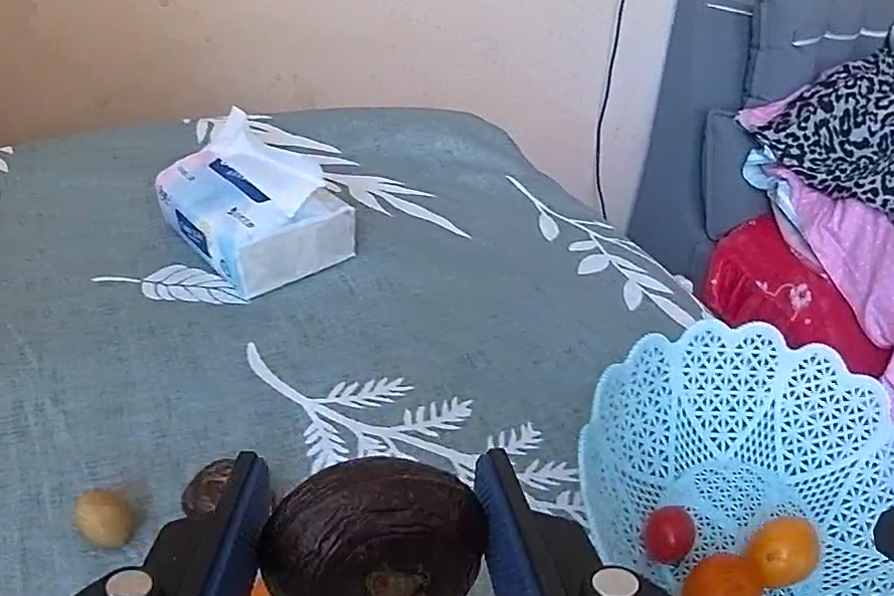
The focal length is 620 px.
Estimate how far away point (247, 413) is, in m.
0.318
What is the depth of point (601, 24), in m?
1.290
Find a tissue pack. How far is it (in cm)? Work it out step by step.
Position in the image: (252, 209)
Endpoints: (205, 256), (317, 163)
Apparent size = √((317 - 205)² + (256 - 163)²) = 146 px
Actual size ≈ 9.4 cm
Depth = focal length × actual size / apparent size = 620 × 9.4 / 146 = 39.9 cm
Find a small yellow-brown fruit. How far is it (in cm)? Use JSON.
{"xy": [107, 518], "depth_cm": 24.1}
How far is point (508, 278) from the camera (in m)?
0.429
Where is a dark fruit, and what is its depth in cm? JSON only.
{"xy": [375, 550], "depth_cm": 10.0}
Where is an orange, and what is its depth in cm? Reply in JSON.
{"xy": [782, 550], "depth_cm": 21.9}
